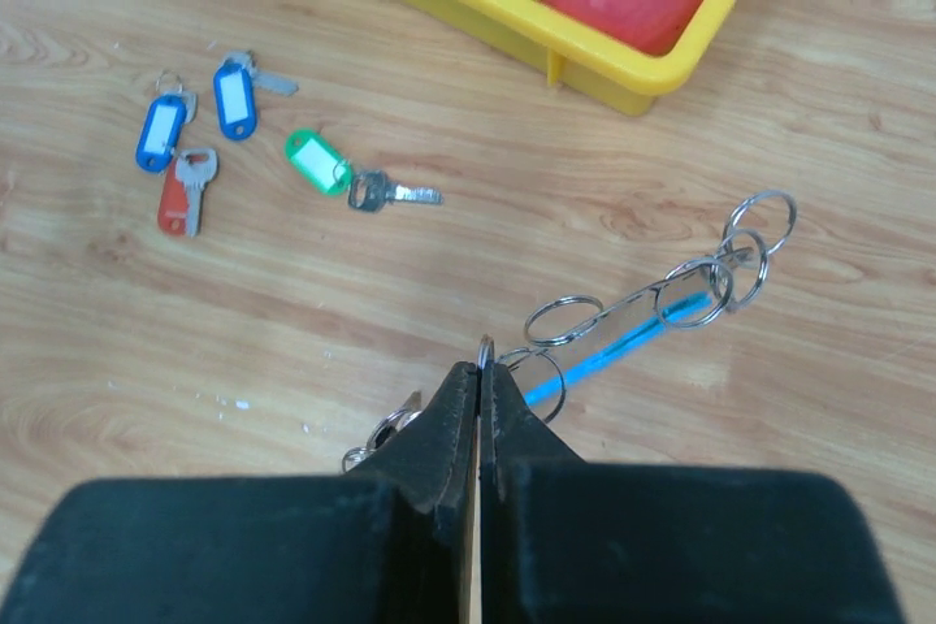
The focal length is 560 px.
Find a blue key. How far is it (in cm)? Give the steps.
Location: (168, 113)
Endpoints: (146, 171), (174, 94)
Apparent size = √((174 − 146)² + (171 − 94)²) = 82 px
Physical size ≈ 4.9 cm
Distance from the camera = focal length × physical size / apparent size = 560 × 4.9 / 82 = 33.5 cm
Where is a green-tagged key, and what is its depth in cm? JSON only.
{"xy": [312, 156], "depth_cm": 31.2}
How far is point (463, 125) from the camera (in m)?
0.31
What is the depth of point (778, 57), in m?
0.29
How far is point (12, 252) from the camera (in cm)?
33.0
